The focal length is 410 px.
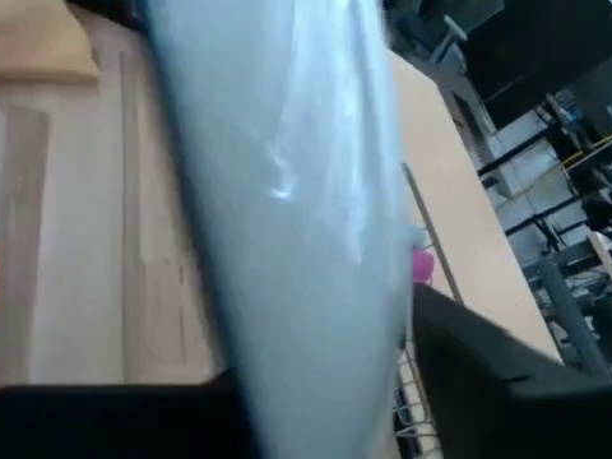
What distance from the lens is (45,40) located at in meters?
0.451

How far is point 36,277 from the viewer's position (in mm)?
365

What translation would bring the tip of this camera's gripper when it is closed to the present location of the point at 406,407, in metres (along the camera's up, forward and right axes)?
(-0.223, 0.442, 0.117)

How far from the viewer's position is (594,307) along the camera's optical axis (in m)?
2.441

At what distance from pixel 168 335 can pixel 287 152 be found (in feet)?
1.244

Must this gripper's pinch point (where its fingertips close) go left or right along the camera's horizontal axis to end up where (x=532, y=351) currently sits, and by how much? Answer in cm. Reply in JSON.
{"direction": "right", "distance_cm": 1.9}

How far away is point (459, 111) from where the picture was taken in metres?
3.973

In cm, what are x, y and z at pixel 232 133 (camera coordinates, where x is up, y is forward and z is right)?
(1.7, 7.4, -1.3)

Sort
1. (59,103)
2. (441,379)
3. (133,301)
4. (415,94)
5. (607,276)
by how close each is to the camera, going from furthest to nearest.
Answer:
(607,276), (415,94), (59,103), (133,301), (441,379)

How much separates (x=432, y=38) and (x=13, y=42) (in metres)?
3.207

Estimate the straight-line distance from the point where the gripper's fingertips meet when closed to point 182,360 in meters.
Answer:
0.348

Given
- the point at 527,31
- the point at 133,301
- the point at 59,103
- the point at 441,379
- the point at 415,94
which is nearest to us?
the point at 441,379

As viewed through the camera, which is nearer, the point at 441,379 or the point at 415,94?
the point at 441,379

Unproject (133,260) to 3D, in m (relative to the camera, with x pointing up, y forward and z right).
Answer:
(-0.031, 0.427, -0.172)

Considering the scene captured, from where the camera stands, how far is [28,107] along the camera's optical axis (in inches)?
17.18

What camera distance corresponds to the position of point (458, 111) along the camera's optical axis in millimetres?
3938

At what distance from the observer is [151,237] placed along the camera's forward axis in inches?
17.83

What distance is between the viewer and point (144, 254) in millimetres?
438

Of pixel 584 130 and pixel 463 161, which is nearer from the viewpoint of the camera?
pixel 463 161

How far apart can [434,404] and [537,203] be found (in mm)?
3546

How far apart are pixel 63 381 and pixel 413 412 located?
43.2 cm

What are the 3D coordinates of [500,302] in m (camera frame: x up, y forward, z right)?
(-0.182, 0.985, 0.481)

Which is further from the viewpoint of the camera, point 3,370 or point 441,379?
point 3,370

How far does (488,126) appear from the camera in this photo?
14.654 ft

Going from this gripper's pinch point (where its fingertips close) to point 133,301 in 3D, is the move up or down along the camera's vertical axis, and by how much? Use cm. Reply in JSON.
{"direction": "down", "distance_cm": 5.0}

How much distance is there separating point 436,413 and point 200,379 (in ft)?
1.214

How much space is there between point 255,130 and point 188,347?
1.263 feet
